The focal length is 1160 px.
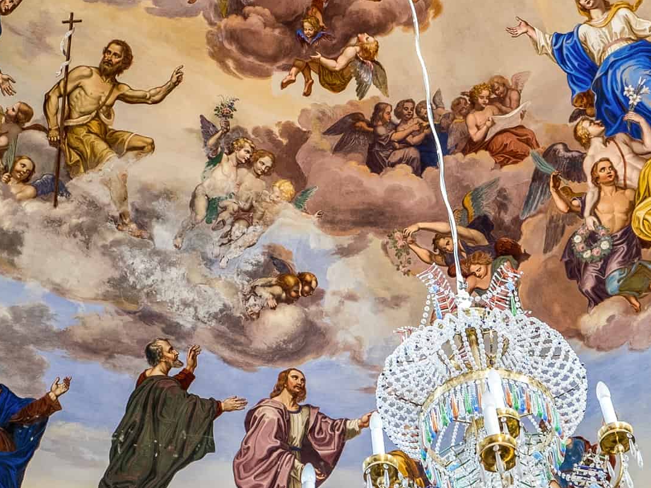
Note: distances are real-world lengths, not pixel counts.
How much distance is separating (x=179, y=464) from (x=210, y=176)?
8.09 feet

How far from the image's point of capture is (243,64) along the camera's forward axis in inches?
401

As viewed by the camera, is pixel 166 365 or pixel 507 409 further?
pixel 166 365

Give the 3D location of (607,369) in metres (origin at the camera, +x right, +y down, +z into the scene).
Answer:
(2.32, 1.03, 9.54)

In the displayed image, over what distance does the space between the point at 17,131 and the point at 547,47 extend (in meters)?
4.60

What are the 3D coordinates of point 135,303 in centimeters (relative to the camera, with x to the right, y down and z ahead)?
(-157, 50, 970)

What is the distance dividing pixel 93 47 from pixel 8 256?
1917 mm

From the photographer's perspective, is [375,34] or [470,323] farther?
[375,34]

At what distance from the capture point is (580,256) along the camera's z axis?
9.86m

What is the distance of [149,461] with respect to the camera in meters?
9.18

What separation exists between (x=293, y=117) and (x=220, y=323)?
1926 mm

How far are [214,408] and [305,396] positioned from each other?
78 cm

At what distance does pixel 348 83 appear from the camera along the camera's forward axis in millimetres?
10352

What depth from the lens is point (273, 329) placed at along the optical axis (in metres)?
9.96

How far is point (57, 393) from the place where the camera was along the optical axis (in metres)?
9.20

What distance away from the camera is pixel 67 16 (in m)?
9.78

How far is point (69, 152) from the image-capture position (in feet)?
31.9

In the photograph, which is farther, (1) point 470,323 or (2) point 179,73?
(2) point 179,73

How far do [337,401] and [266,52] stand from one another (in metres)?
3.10

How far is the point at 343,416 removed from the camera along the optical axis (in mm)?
9750

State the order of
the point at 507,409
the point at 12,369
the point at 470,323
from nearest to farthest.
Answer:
1. the point at 507,409
2. the point at 470,323
3. the point at 12,369

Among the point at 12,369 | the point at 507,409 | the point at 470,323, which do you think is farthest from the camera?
the point at 12,369

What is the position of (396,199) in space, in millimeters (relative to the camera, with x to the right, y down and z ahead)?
(629, -393, 10311)
